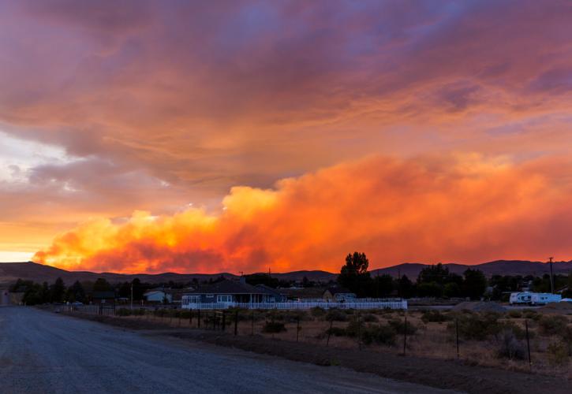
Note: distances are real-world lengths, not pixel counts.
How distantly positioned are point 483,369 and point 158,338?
76.7 feet

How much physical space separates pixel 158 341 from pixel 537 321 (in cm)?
2919

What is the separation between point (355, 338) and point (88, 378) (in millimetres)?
16883

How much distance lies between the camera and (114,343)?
3191 cm

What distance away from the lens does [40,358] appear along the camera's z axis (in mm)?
24125

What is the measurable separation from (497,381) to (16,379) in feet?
48.4

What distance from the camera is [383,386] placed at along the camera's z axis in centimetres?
1700

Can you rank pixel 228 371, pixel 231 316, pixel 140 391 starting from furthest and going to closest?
1. pixel 231 316
2. pixel 228 371
3. pixel 140 391

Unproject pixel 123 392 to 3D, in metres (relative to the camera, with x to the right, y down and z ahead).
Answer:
(-4.35, 5.22, 15.28)

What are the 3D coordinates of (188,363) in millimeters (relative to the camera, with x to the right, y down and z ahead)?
(-3803, 6486, 22219)

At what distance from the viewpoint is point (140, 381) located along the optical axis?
1716 centimetres

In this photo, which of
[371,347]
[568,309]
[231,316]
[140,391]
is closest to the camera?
[140,391]

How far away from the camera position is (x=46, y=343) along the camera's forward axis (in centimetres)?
3200

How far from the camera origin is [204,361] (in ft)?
76.5

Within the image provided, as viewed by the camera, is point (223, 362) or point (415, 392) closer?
point (415, 392)

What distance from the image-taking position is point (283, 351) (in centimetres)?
2608

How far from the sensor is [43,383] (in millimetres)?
17125

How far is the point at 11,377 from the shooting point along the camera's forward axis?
18.6 meters

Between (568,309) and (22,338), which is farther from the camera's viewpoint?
(568,309)

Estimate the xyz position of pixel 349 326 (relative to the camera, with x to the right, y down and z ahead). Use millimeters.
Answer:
(3749, 7614, 33531)

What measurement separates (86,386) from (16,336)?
81.9 feet

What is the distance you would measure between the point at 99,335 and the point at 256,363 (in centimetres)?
2073

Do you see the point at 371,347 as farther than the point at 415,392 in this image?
Yes
